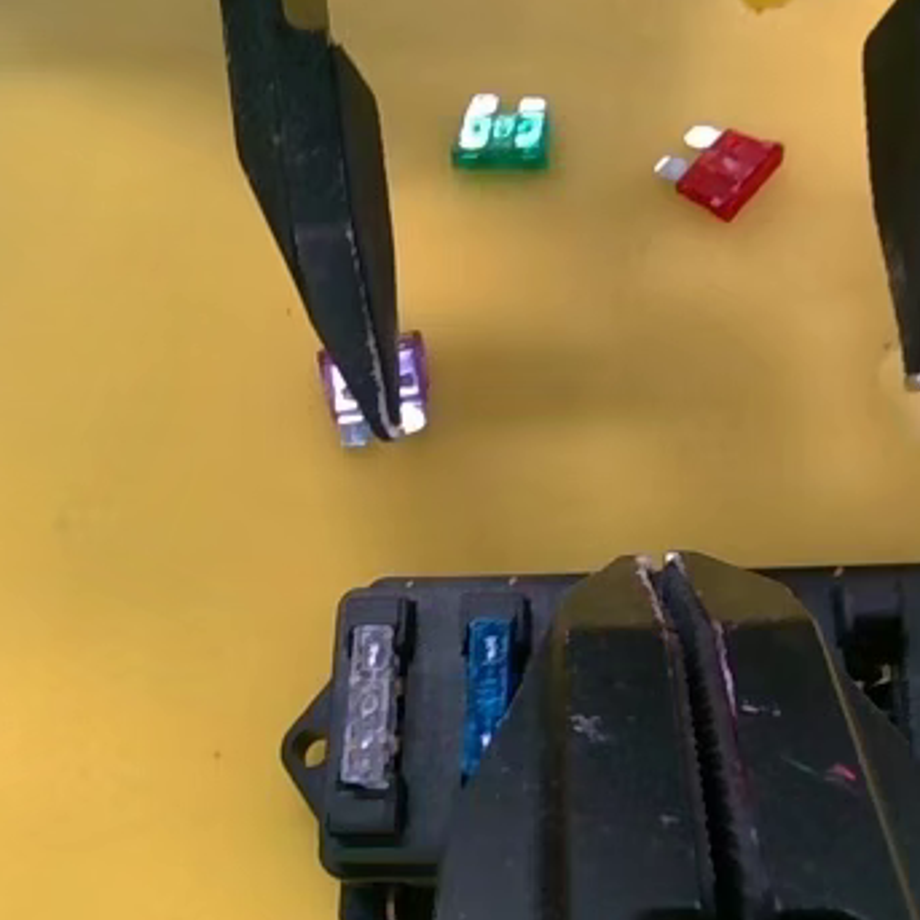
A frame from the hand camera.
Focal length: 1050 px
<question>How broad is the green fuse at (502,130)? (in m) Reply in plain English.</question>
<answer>The green fuse at (502,130) is roughly 0.02 meters across.</answer>
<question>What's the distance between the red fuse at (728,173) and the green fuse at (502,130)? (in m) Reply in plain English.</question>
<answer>The distance of the red fuse at (728,173) from the green fuse at (502,130) is about 0.04 meters.</answer>
